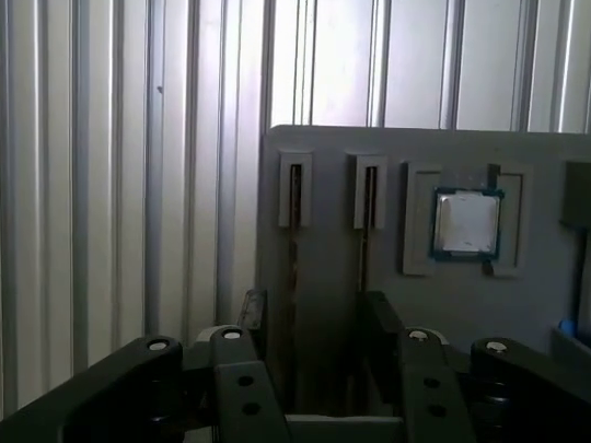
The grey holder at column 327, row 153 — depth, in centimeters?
About 22.3 cm

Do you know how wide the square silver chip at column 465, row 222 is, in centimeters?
About 3.4 cm

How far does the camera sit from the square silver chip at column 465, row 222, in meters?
About 0.217 m

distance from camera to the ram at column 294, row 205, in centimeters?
About 21.0 cm

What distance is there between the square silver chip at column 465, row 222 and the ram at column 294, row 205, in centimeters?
About 8.7 cm

